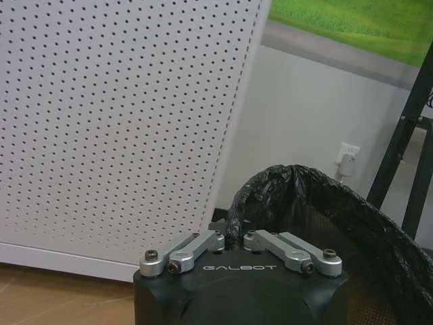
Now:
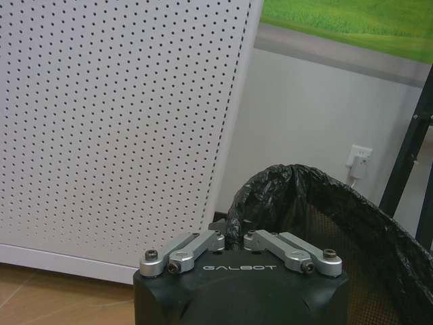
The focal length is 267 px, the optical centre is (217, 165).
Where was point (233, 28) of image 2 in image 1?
[244, 20]
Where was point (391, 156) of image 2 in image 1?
[378, 154]
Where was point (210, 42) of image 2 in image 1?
[219, 34]
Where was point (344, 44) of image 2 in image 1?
[339, 43]
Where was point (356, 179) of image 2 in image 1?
[344, 176]
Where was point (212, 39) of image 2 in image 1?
[221, 31]
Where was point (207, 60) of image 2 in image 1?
[215, 52]
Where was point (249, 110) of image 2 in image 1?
[244, 105]
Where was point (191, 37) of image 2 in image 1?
[200, 27]
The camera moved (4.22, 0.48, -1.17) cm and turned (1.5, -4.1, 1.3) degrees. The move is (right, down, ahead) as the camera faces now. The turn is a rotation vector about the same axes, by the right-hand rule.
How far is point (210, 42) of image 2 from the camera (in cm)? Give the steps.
In image 1: (219, 34)
Lens distortion: small
Without the rotation = (219, 34) rotated by (-1.5, 4.1, -1.3) degrees = (235, 42)
Disparity in x = 235 - 210 = 25 px
Pixels from centre = 235 - 217 = 18 px
Depth = (focal length * move right - pixels from centre * move ahead) / disparity = (267 * 4.22 - 18 * (-1.17)) / 25 = (1126.74 - (-21.06)) / 25 = 1147.8 / 25 = 45.9 cm
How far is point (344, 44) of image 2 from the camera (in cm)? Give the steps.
In image 1: (339, 43)
Lens distortion: small
Without the rotation = (339, 43) rotated by (-1.5, 4.1, -1.3) degrees = (358, 44)
Disparity in x = 358 - 344 = 14 px
Pixels from centre = 358 - 217 = 141 px
Depth = (focal length * move right - pixels from centre * move ahead) / disparity = (267 * 4.22 - 141 * (-1.17)) / 14 = (1126.74 - (-164.97)) / 14 = 1291.71 / 14 = 92.3 cm
